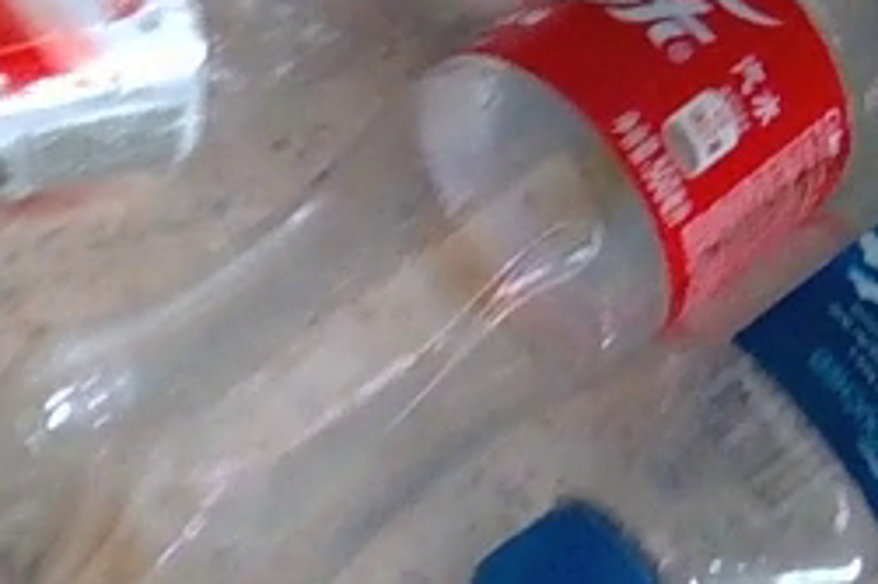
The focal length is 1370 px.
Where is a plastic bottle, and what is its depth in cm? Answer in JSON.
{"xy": [592, 183], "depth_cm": 21.9}
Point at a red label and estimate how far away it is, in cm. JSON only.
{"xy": [687, 54], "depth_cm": 21.9}
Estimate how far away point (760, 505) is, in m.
0.228
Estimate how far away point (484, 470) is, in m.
0.267
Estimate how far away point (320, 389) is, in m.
0.263
